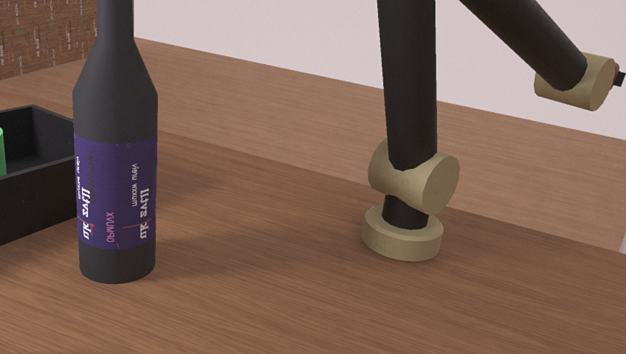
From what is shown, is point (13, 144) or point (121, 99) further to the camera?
point (13, 144)

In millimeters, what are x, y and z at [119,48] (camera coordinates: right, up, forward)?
(-170, 113, 517)

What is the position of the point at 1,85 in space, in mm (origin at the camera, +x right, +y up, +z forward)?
(-2073, 611, 3904)

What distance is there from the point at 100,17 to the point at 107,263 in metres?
0.23

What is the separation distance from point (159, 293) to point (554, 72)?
550 millimetres

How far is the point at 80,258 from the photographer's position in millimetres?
591

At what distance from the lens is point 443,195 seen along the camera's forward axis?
686mm

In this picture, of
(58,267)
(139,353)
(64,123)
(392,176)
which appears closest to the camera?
(139,353)

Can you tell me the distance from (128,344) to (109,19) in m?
0.28

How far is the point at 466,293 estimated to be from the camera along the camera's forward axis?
0.65 meters

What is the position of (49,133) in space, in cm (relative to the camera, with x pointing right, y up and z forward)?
(-36.7, 6.1, 81.8)

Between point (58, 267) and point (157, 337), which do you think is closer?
point (157, 337)

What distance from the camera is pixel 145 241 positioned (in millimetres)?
589

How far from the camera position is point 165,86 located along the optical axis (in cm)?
434.2

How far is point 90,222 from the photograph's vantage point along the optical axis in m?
0.56

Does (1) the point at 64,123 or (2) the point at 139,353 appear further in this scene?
(1) the point at 64,123

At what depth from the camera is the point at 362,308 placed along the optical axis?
1.962 ft

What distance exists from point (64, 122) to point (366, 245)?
17.24 inches

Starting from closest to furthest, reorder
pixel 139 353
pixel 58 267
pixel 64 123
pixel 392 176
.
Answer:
1. pixel 139 353
2. pixel 58 267
3. pixel 392 176
4. pixel 64 123

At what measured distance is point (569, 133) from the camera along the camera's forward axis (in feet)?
14.59

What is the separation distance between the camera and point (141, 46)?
5506 mm

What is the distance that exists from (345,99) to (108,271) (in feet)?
13.52

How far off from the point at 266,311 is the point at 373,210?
220 millimetres
